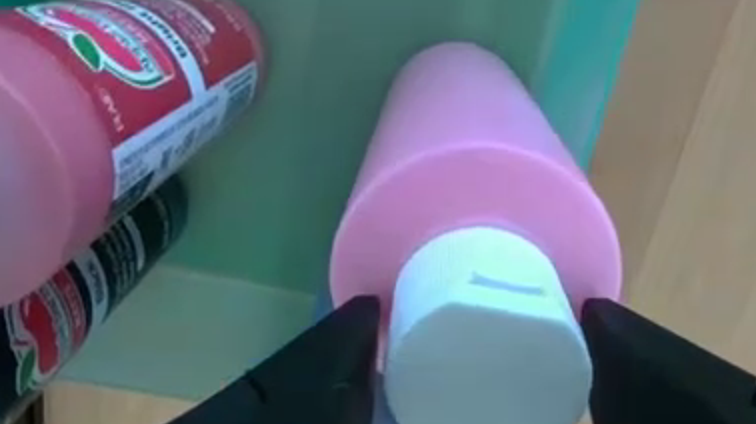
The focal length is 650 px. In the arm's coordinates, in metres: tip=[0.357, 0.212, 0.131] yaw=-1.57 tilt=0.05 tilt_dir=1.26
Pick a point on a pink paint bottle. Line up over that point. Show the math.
Pink paint bottle: pixel (477, 235)
Going straight down, the gripper lands at: (477, 324)
Gap right in the image ≈ 0.000 m
Gap up in the image ≈ 0.016 m
Image right, in the arm's axes = (cos(yaw), sin(yaw)) = (cos(-1.57), sin(-1.57)) = (0.001, -1.000)
Image up, in the arm's axes = (-sin(yaw), cos(yaw)) = (1.000, 0.001)
Move = gap right × image right + gap up × image up = 0.000 × (0.001, -1.000) + 0.016 × (1.000, 0.001) = (0.016, 0.000) m
Goal = tip + move = (0.357, 0.212) + (0.016, 0.000) = (0.373, 0.212) m
Length of the move = √(0.016² + 0.000²) = 0.016 m
Lined up to begin with (within 0.02 m)? 0.016 < 0.02, so yes
